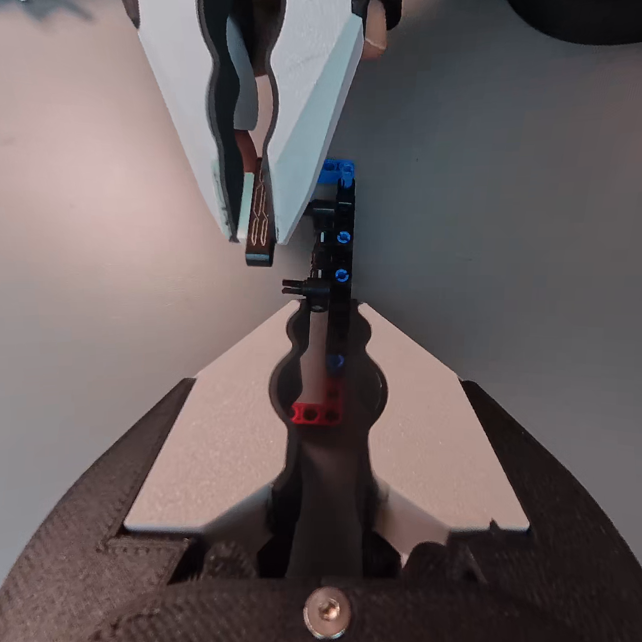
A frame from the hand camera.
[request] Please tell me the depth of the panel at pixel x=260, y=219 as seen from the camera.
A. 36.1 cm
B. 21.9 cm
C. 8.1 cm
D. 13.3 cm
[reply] D
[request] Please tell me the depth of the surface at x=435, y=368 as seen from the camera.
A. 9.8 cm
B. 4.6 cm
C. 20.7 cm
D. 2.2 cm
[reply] A
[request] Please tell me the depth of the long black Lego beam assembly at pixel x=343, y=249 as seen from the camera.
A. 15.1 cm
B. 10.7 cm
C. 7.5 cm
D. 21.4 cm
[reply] A
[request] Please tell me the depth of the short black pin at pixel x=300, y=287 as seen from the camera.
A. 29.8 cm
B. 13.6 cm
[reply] B
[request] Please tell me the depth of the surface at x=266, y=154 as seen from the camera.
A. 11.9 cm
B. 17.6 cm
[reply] A
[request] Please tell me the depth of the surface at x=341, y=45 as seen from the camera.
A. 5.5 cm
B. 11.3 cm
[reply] B
